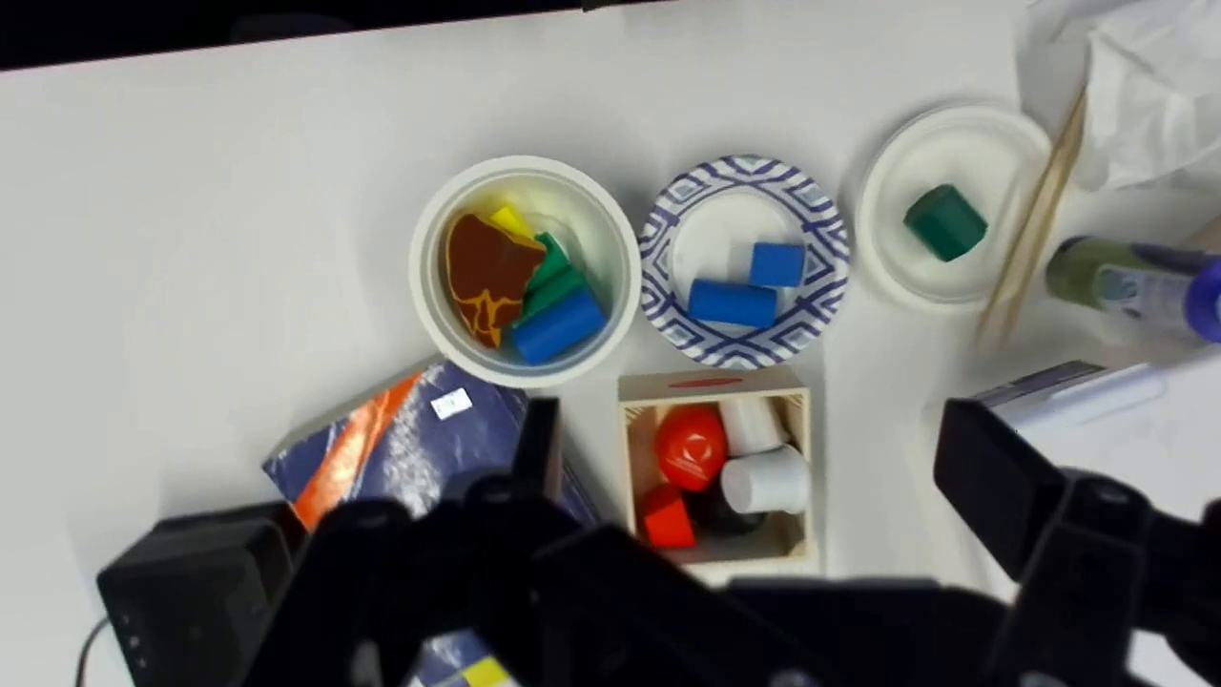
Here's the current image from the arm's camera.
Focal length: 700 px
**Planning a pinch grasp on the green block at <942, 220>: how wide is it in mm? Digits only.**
49

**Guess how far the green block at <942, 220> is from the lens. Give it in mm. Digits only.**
489

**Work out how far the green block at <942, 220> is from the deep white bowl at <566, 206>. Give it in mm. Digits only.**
264

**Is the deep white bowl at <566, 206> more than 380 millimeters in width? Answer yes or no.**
no

